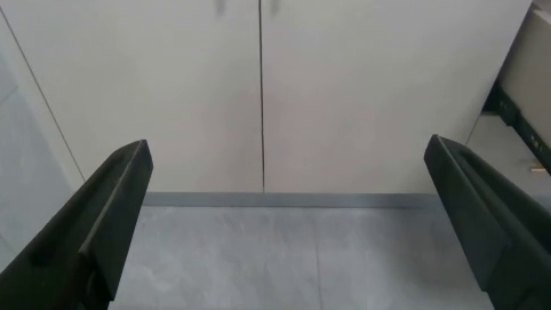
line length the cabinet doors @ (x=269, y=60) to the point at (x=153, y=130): 10.7 inches
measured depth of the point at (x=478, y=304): 30.9 inches
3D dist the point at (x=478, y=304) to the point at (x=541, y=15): 22.4 inches
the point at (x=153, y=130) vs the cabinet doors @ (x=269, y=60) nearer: the cabinet doors @ (x=269, y=60)
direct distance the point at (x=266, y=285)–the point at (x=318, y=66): 18.7 inches
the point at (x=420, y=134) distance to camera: 29.4 inches
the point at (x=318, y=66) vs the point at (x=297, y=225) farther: the point at (x=297, y=225)
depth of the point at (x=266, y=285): 31.8 inches
